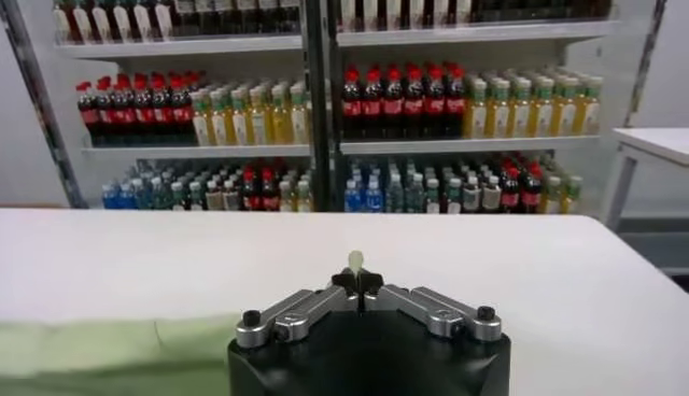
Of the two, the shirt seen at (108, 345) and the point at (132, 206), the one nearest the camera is the shirt seen at (108, 345).
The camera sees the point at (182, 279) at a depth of 43.6 cm.
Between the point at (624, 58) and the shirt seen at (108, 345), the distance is 143.3 cm.
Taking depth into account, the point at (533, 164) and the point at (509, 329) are 115.6 cm apart.
